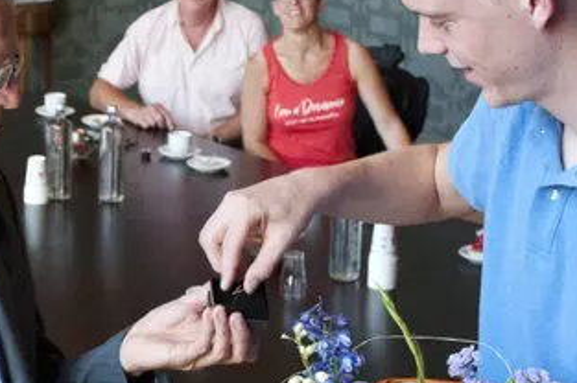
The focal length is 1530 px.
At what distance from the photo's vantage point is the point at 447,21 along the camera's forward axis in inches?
65.7

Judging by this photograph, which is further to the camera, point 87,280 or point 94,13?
point 94,13

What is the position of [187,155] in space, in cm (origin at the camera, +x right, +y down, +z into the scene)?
(-33, -12, 505)

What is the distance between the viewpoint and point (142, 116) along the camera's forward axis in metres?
5.57

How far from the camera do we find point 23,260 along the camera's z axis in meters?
2.27

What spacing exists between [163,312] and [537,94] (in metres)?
0.67

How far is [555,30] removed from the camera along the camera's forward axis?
165cm

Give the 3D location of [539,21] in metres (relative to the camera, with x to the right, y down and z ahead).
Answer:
(0.26, -0.18, 1.63)

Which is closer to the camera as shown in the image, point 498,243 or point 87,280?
point 498,243

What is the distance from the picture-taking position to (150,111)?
5562mm

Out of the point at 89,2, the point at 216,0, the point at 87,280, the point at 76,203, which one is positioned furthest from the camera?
the point at 89,2

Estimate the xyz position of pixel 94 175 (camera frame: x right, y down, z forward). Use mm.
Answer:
(-618, -50, 4864)

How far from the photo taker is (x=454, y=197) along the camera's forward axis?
222 cm

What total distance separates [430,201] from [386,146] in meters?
3.49

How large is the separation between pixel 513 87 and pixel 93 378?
2.85 ft

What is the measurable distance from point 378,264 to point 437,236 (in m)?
0.48

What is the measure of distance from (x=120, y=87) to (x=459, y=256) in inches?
99.8

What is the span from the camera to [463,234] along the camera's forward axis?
4.24m

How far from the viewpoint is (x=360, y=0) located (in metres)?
8.43

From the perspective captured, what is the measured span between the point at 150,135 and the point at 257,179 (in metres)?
0.76

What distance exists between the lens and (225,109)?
6.15m

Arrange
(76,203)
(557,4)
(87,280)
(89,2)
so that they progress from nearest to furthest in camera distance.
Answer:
(557,4) < (87,280) < (76,203) < (89,2)

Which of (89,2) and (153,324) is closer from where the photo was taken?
(153,324)
